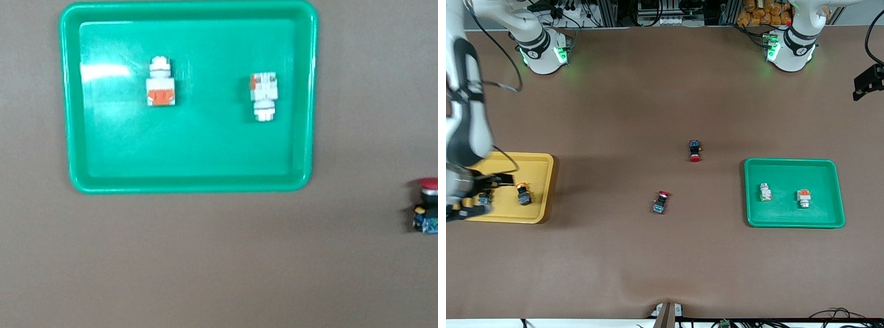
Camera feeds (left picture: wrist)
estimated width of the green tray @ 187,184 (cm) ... 33.9
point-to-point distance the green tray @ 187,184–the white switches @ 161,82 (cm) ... 14.5
